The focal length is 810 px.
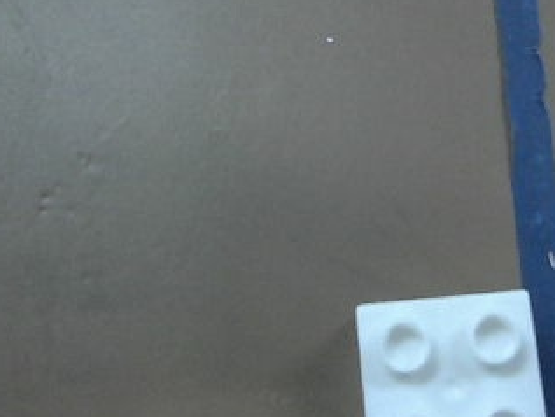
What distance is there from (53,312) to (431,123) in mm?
87

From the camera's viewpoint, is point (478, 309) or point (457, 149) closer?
point (478, 309)

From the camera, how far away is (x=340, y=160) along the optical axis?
17.4cm

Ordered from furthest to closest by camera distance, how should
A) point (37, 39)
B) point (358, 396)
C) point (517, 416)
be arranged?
1. point (37, 39)
2. point (358, 396)
3. point (517, 416)

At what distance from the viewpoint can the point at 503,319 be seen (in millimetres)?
145

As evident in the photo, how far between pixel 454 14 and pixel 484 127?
27 mm

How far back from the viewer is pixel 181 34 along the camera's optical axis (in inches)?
7.18

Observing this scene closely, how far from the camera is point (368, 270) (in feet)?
0.554

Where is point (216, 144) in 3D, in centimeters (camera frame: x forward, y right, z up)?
(17.7, -1.3, 1.4)

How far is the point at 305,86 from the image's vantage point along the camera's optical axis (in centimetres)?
17.8

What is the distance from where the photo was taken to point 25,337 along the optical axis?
0.172 m

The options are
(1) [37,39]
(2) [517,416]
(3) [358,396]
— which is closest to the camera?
(2) [517,416]

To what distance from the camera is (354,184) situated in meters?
0.173

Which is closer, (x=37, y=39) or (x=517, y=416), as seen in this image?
(x=517, y=416)

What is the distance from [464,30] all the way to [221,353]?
87 mm

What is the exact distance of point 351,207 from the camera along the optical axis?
172 millimetres

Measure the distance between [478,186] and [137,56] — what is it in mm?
80

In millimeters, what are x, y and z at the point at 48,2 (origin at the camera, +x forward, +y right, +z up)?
(186, -51, 46)

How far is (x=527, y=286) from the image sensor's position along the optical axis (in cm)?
16.5

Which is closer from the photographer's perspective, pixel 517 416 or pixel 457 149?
pixel 517 416

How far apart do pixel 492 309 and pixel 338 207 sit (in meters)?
0.042

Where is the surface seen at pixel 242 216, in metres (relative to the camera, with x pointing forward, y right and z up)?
(0.173, -0.007, -0.002)

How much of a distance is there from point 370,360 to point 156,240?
2.11 inches
